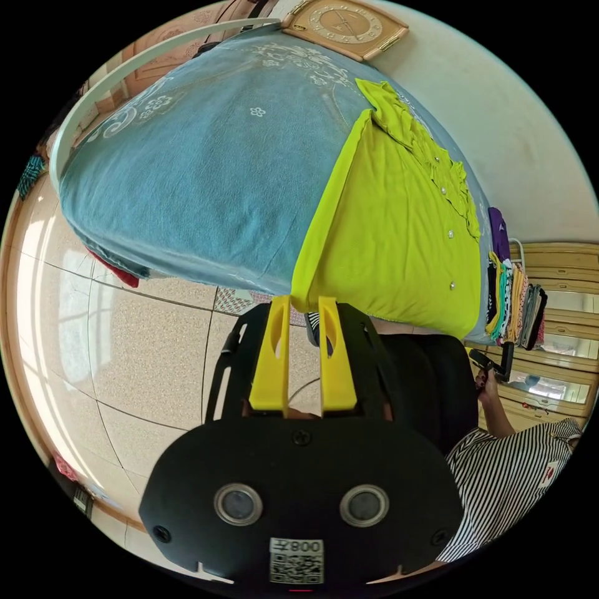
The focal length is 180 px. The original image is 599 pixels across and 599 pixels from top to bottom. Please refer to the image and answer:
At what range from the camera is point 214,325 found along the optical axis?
683mm

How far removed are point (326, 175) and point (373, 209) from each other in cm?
8.3

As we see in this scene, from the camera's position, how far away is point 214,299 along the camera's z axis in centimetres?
67.4

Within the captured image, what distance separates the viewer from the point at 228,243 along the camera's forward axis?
0.162 metres

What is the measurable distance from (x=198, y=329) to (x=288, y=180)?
684 mm

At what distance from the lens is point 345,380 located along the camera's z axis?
0.070 metres

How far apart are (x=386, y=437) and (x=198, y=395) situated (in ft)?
2.914

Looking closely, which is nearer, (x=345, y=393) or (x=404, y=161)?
(x=345, y=393)

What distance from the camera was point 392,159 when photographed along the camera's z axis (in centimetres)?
23.7

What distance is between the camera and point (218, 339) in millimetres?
692

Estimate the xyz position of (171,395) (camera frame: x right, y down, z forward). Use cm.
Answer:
(-61.0, 42.0, 62.0)

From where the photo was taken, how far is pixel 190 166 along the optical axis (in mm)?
124

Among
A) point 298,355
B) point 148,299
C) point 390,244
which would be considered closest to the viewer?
point 390,244

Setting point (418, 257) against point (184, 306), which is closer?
point (418, 257)

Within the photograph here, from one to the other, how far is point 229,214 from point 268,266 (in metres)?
0.068

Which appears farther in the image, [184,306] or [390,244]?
[184,306]

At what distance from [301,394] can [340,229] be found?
0.883m

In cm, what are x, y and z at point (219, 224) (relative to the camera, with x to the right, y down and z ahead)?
(-8.1, -8.0, 15.2)

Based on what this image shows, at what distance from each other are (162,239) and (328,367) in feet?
0.642

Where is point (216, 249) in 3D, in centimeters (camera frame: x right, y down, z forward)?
(-8.8, -5.7, 16.3)

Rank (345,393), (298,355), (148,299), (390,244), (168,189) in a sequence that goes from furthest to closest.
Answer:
(298,355)
(148,299)
(390,244)
(168,189)
(345,393)

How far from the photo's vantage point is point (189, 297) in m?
0.633

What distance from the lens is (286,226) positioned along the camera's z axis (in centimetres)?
17.4
